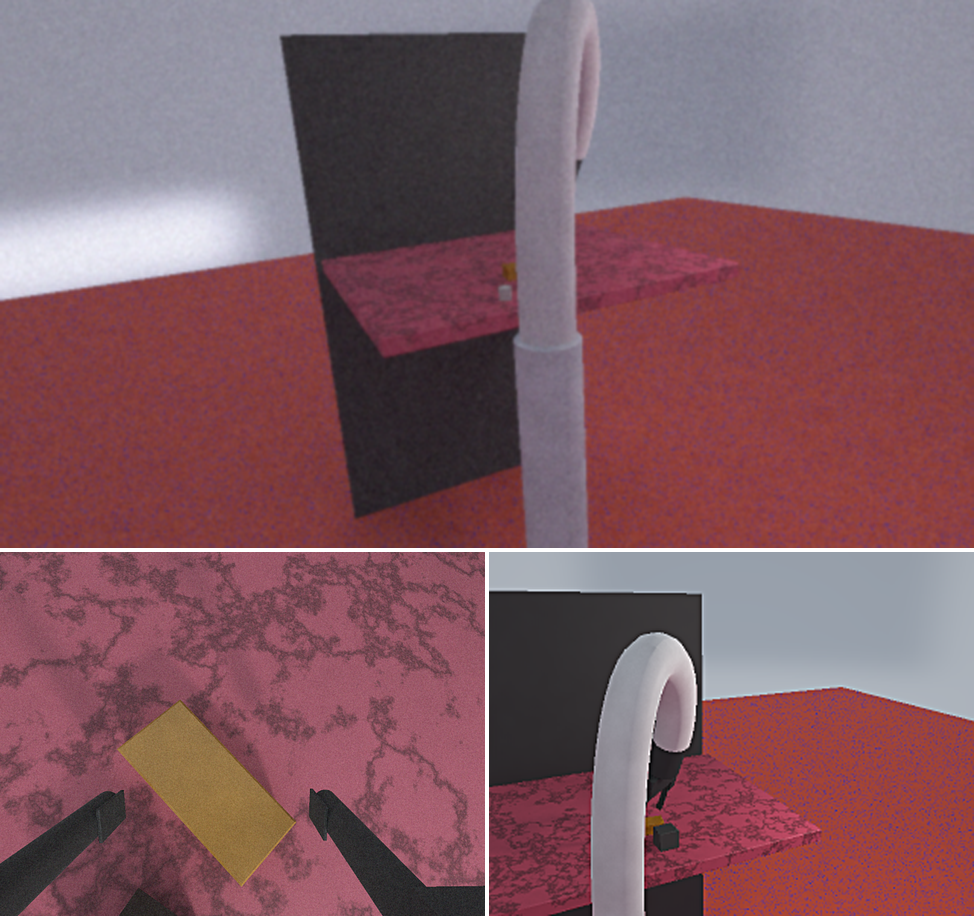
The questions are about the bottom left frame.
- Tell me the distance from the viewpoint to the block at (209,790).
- Looks like 0.12 m.
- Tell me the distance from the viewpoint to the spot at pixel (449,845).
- Looks like 0.16 m.
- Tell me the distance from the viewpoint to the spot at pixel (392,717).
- Looks like 0.18 m.
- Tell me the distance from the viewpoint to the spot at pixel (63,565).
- Looks like 0.17 m.
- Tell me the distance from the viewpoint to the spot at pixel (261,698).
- Looks like 0.17 m.
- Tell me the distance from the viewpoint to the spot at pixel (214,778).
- Looks like 0.13 m.
